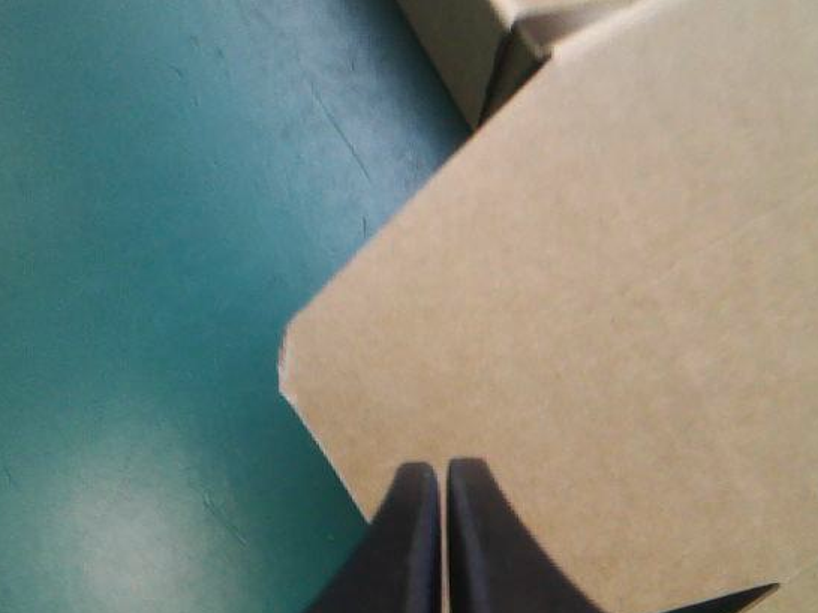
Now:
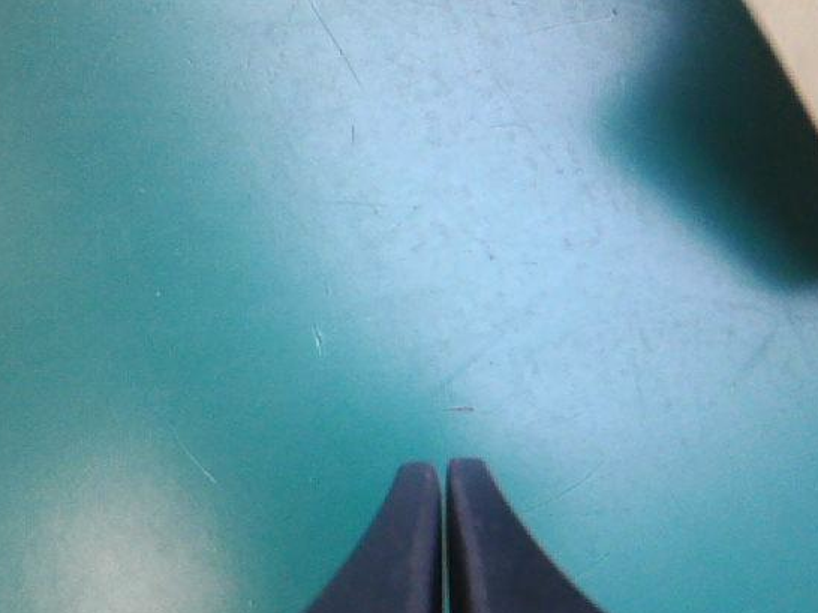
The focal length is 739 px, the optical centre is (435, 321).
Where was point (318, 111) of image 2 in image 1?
[332, 206]
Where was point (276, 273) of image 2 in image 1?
hidden
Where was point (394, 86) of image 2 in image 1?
[401, 181]
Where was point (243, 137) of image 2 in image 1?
[264, 231]
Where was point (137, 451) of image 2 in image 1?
[176, 520]
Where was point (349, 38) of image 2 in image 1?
[359, 137]
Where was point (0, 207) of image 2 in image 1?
[44, 301]
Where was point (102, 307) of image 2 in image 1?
[141, 391]
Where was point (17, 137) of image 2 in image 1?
[57, 235]
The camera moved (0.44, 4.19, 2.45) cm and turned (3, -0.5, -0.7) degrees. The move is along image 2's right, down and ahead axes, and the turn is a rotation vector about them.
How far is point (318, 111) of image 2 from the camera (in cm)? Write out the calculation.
Same point in image 1: (332, 206)
Lens distortion: small
With the camera's turn undone = (332, 206) rotated by (-3, 0.5, 0.7) degrees = (340, 244)
Disparity in y = 244 - 111 = 133 px
Pixels from centre = 244 - 321 = -77 px
Depth = (focal length * move down - pixels from centre * move ahead) / disparity = (739 * 4.19 - (-77) * 2.45) / 133 = (3096.41 - (-188.65)) / 133 = 3285.06 / 133 = 24.7 cm
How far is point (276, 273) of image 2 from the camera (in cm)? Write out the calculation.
Same point in image 1: hidden, so can't triangulate
Depth ~ 24.3 cm
